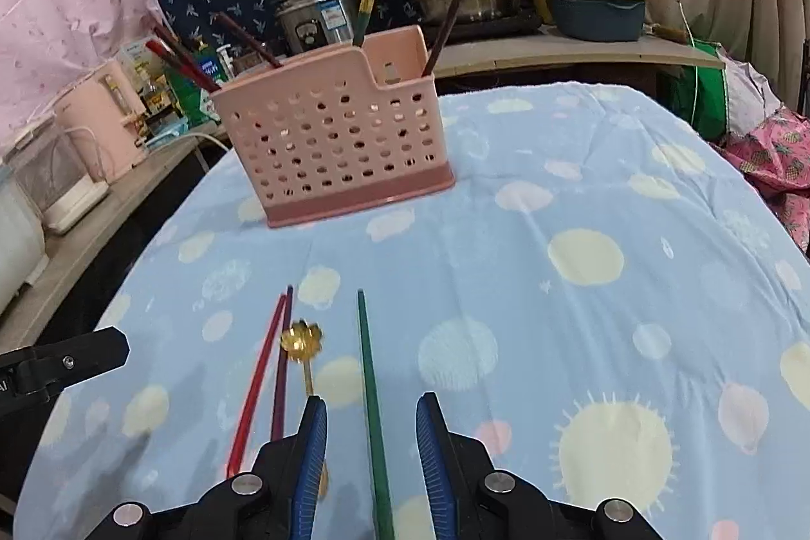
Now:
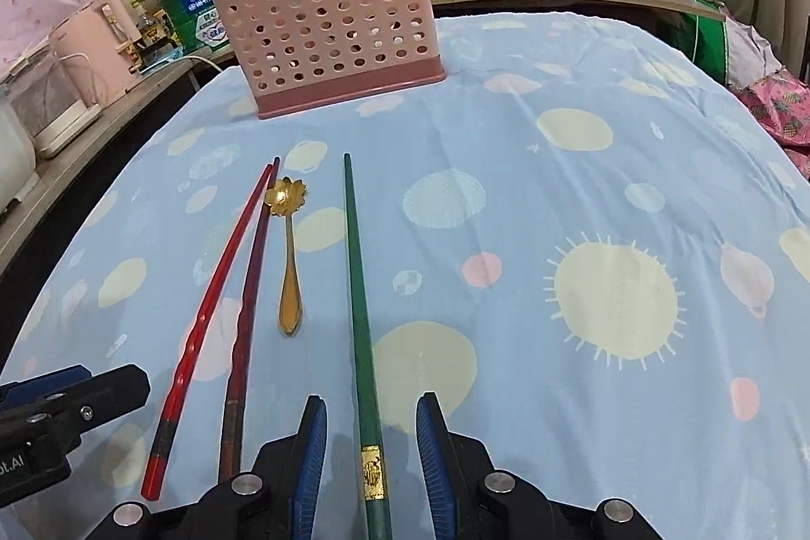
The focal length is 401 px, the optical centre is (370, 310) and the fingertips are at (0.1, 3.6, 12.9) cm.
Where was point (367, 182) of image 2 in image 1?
[381, 329]
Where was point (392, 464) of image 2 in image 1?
out of view
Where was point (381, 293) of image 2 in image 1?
[399, 461]
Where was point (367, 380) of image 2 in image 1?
out of view
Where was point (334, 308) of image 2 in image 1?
[356, 472]
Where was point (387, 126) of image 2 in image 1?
[399, 254]
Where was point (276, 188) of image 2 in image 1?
[292, 331]
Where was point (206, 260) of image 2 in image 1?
[230, 404]
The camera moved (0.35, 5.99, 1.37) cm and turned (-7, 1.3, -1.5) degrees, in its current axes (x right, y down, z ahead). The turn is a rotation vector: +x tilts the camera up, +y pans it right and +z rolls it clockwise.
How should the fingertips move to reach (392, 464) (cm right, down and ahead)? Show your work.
Same point in image 1: out of view, so can't triangulate
Depth: about 13.6 cm
Right of the camera: about 0.8 cm
Down from the camera: about 5.5 cm
Offset = (right, down, depth) - fingertips = (0.8, 5.5, 13.6) - (0.1, 3.6, 12.9) = (0.7, 1.9, 0.7) cm
Is that point where the fingertips would close? no
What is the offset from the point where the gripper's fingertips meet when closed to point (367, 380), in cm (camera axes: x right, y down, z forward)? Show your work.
Same point in image 1: out of view, so can't triangulate
Depth: about 15.7 cm
Right of the camera = (x - centre x) * depth / focal length = (367 - 370) * 15.7 / 401 = -0.1 cm
Down from the camera = (y - centre y) * depth / focal length = (380 - 310) * 15.7 / 401 = 2.7 cm
Offset = (right, down, depth) - fingertips = (-0.1, 2.7, 15.7) - (0.1, 3.6, 12.9) = (-0.2, -0.9, 2.8) cm
Is that point where the fingertips would close? no
